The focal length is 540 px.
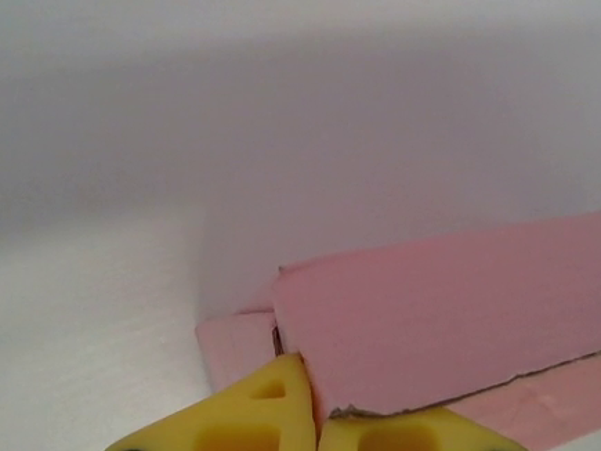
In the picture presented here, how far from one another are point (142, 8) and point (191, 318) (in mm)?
111

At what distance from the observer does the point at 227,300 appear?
0.199 metres

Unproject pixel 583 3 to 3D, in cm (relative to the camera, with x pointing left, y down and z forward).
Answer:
(-14.1, -11.0, 25.8)

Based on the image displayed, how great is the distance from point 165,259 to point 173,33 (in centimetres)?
8.1

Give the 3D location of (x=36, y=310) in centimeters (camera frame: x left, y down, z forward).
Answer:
(8.5, 2.7, 17.8)

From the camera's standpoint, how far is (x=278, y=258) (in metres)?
0.205

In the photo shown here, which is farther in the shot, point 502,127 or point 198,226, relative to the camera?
point 502,127

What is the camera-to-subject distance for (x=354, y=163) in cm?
21.6

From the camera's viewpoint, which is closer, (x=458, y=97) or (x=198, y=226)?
(x=198, y=226)

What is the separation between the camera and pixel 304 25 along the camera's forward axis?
0.686ft

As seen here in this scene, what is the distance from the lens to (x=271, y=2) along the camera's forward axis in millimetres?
205

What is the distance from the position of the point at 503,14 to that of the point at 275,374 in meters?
0.219

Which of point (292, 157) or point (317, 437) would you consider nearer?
point (317, 437)

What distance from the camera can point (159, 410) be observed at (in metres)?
0.190

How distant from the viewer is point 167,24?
19.2cm

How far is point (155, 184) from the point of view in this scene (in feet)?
0.625

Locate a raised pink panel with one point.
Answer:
(500, 311)

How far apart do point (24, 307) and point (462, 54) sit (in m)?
0.198
